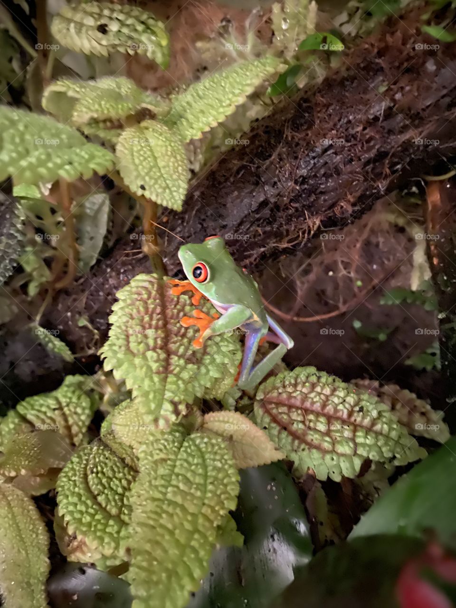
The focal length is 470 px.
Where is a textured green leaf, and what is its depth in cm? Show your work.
Location: (330, 424)
Edge pixels: (257, 397), (422, 457)
Size in the image = sqrt((422 - 257)^2 + (457 - 397)^2) = 176 px
Real size: about 5.7 cm
Distance from the camera = focal length * real size / size in the image = 470 * 5.7 / 176 = 15.2 cm
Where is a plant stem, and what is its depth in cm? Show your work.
Location: (69, 234)
Edge pixels: (65, 180), (70, 282)
Size in the image = sqrt((70 - 65)^2 + (282 - 180)^2) = 102 px
Real size: about 4.1 cm
Distance from the camera = focal length * real size / size in the image = 470 * 4.1 / 102 = 18.9 cm
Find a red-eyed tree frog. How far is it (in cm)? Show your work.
Location: (230, 306)
Edge pixels: (192, 243), (269, 370)
Size in the image = sqrt((269 - 192)^2 + (370 - 243)^2) = 149 px
Real size: about 5.0 cm
Distance from the camera = focal length * real size / size in the image = 470 * 5.0 / 149 = 15.8 cm
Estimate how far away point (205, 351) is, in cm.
14.5
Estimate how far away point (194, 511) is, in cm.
12.6
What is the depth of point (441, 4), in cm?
15.4
